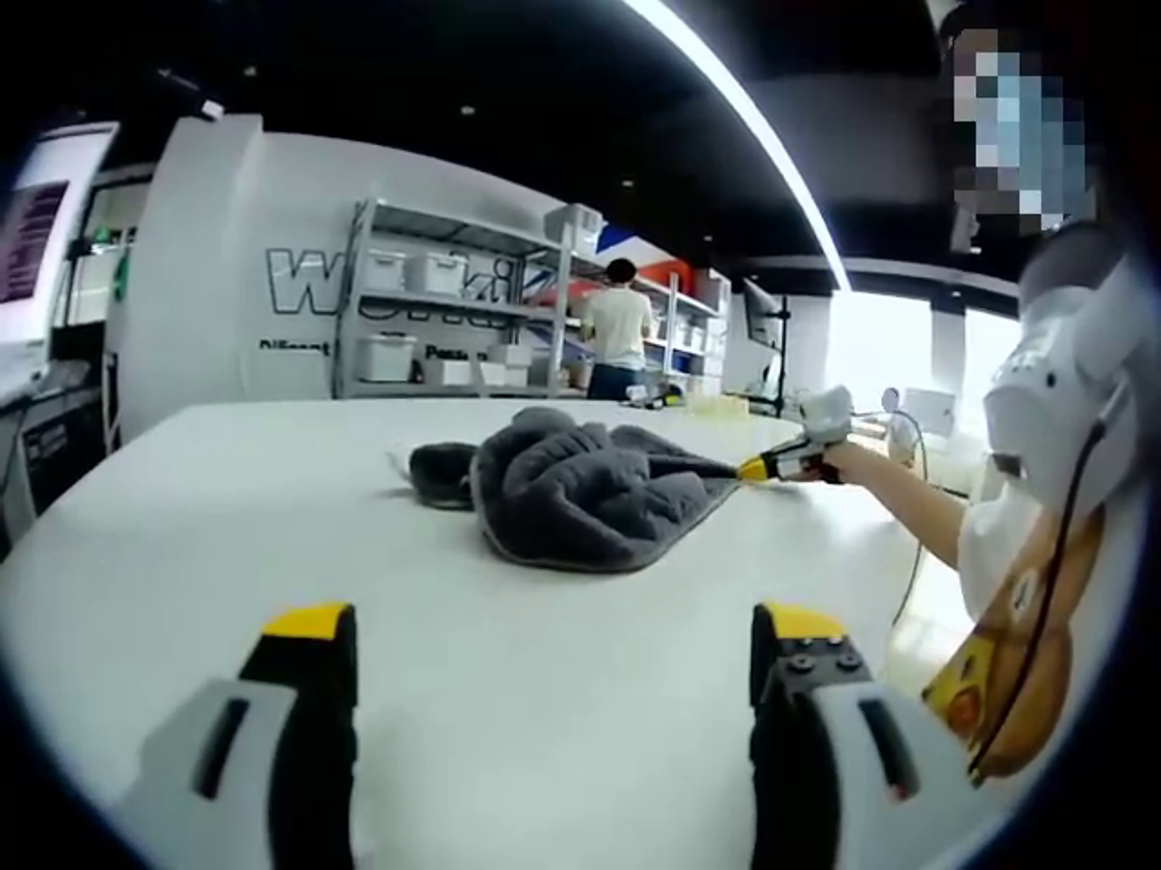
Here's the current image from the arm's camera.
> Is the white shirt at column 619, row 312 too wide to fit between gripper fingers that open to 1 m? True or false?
False
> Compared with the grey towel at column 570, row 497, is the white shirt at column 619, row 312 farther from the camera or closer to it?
Farther
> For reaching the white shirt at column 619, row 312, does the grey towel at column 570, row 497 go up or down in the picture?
Up
